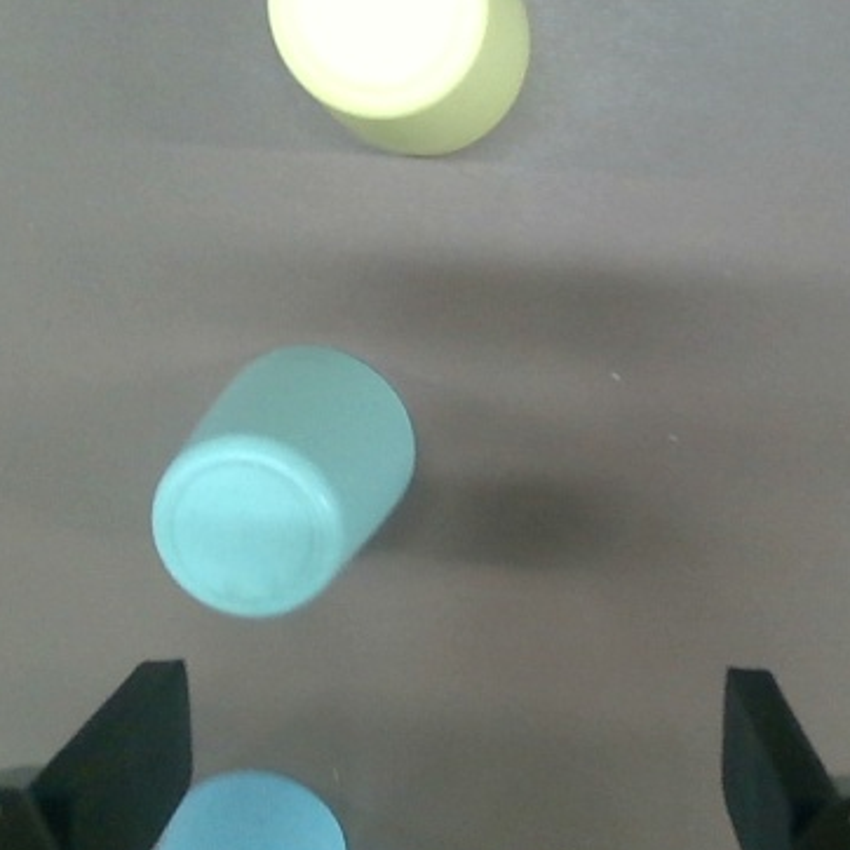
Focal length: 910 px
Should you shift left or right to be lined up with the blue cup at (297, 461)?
Left.
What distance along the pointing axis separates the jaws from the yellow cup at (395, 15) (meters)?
0.08 meters.
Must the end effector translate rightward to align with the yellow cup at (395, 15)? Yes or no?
No.
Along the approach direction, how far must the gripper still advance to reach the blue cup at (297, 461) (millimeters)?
98 millimeters.
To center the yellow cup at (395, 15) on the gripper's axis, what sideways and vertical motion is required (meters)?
Left: 0.02 meters, up: 0.14 meters.
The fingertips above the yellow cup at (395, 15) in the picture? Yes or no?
No.
